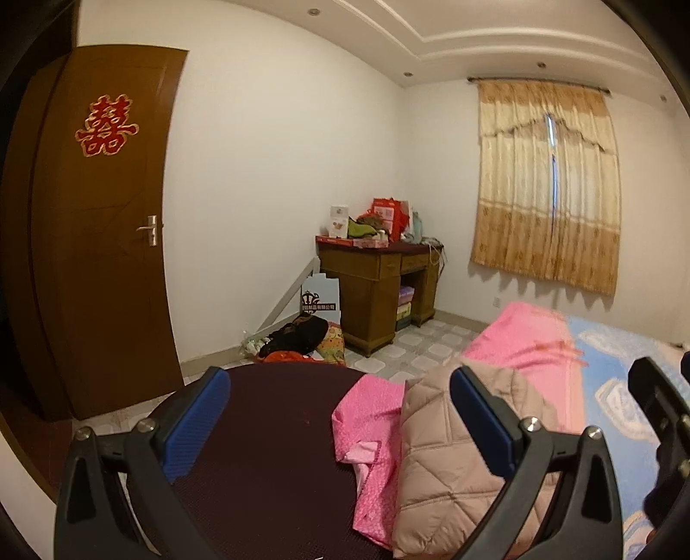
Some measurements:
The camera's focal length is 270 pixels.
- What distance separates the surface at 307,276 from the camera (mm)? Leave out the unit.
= 2052
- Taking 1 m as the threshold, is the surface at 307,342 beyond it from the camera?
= yep
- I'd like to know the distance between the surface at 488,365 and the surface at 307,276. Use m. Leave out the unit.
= 1.759
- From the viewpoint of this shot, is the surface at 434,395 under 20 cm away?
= nope
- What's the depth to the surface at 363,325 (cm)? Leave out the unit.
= 189.4
